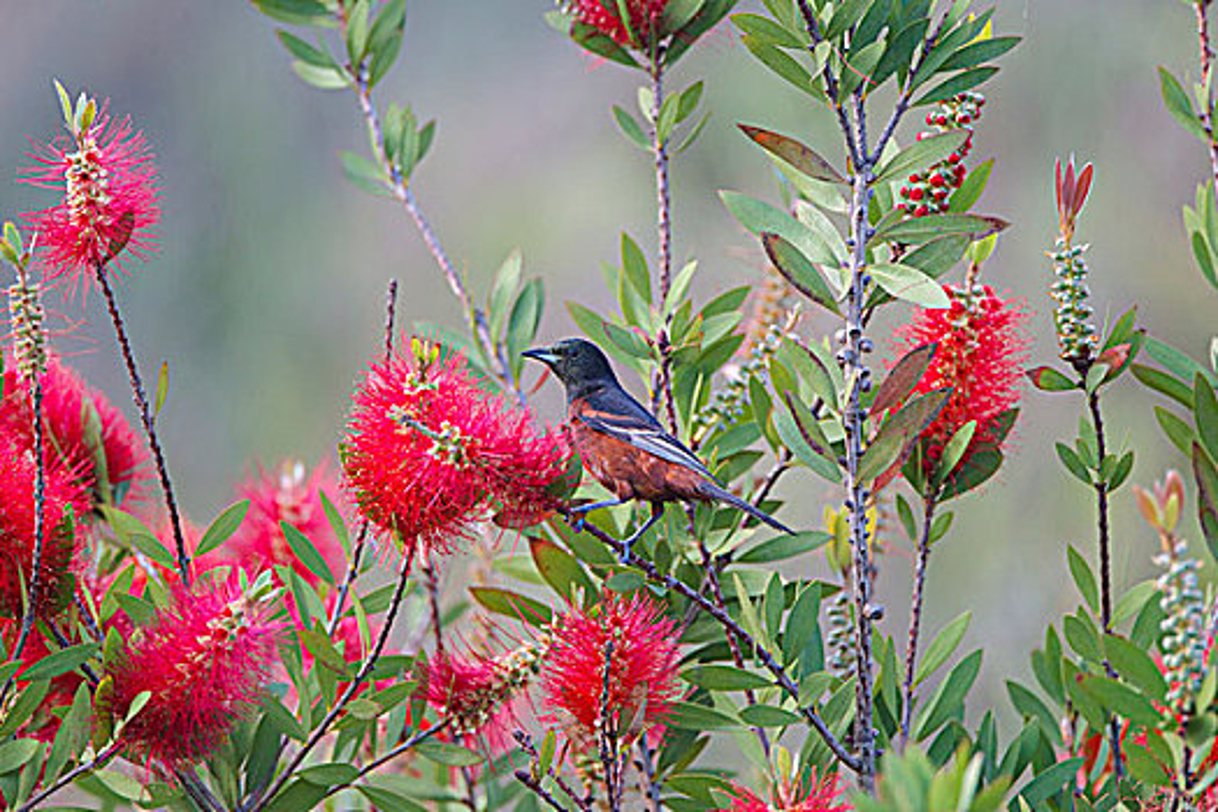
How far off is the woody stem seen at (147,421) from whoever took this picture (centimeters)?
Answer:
90cm
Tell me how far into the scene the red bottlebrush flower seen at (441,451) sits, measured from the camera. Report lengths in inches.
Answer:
33in
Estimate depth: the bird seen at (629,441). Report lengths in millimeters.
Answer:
960mm
